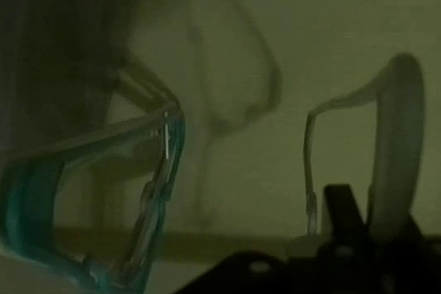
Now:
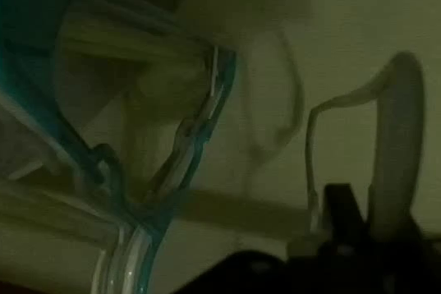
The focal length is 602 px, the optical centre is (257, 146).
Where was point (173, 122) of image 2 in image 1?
[138, 177]
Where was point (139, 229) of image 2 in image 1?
out of view
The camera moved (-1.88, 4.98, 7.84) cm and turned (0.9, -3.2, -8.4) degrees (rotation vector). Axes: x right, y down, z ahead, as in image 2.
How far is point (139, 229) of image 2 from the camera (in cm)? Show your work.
Same point in image 1: out of view, so can't triangulate
Depth ≈ 34.0 cm
